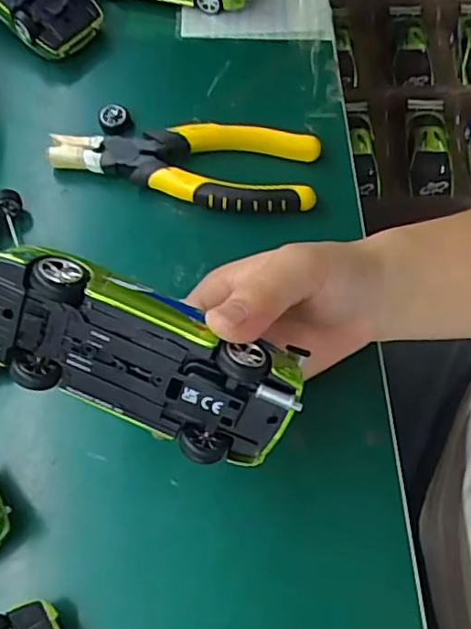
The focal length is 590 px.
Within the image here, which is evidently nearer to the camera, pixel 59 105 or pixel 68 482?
pixel 68 482

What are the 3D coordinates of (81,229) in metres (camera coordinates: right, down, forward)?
(-0.094, -0.052, 0.372)

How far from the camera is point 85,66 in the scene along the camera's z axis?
428 millimetres

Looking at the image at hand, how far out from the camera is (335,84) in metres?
0.404

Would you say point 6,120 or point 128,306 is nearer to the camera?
point 128,306

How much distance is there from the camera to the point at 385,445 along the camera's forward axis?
30.5 cm

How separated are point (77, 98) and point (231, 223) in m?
0.151

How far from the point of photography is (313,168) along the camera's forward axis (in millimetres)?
376

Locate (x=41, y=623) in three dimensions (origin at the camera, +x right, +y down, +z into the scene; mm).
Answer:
(-85, 136, 265)

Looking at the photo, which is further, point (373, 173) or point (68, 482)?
point (373, 173)

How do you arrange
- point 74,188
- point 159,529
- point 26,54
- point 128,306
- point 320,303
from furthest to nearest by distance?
point 26,54 → point 74,188 → point 159,529 → point 320,303 → point 128,306

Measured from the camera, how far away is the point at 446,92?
0.646 m

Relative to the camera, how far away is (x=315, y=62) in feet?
1.324

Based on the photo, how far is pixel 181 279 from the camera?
0.353 metres

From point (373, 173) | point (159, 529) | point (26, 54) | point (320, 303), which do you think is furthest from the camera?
point (373, 173)

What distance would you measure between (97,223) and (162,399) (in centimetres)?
16.9

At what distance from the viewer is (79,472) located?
307 millimetres

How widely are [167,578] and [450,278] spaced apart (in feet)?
0.680

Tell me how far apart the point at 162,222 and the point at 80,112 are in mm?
103

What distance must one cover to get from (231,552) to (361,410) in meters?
0.097

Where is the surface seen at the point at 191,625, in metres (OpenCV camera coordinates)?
(-0.021, 0.147, 0.280)

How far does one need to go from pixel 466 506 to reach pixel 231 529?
0.508ft

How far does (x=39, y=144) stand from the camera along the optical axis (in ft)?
1.303
